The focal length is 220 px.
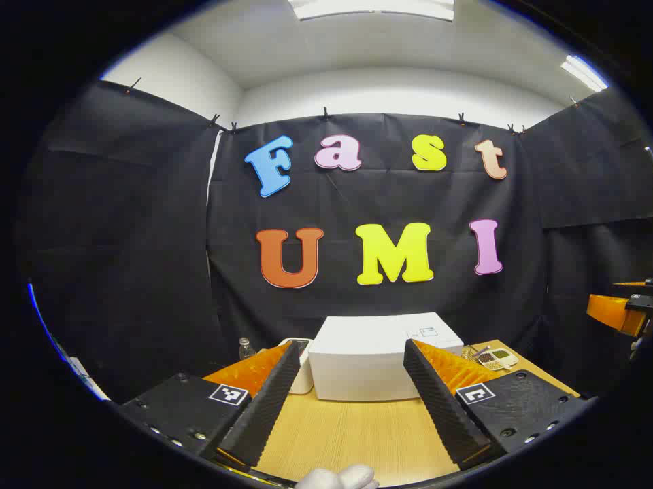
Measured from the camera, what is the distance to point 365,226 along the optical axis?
3.049 feet

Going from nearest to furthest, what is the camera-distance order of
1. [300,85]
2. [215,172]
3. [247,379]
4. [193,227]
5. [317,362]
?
[247,379] < [317,362] < [193,227] < [215,172] < [300,85]

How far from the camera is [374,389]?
445 millimetres

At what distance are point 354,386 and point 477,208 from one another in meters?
0.986

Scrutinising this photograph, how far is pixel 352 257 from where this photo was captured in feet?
3.030

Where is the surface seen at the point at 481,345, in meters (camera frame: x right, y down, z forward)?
(0.637, 0.491, 0.646)

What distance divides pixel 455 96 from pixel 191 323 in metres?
2.072

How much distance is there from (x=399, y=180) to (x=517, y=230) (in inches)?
26.54

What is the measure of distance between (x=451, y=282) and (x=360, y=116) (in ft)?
3.511

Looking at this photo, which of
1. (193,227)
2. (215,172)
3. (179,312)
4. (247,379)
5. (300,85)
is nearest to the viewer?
(247,379)

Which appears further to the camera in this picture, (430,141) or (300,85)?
(300,85)

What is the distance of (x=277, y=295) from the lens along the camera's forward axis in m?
0.922

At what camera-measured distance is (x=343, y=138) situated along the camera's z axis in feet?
3.172

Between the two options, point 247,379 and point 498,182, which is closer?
point 247,379

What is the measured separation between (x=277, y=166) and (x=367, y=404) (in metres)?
1.135

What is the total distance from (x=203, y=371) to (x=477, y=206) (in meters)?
1.600

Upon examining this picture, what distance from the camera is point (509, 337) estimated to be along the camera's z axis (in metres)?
0.716

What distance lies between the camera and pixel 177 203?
78.2cm

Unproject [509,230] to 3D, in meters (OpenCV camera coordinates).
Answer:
(0.876, -0.082, 0.777)

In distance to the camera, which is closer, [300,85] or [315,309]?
[315,309]

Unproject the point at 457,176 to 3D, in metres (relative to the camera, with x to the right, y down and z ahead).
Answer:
(0.631, -0.390, 0.878)

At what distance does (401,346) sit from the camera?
44.9 centimetres

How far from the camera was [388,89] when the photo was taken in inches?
39.05
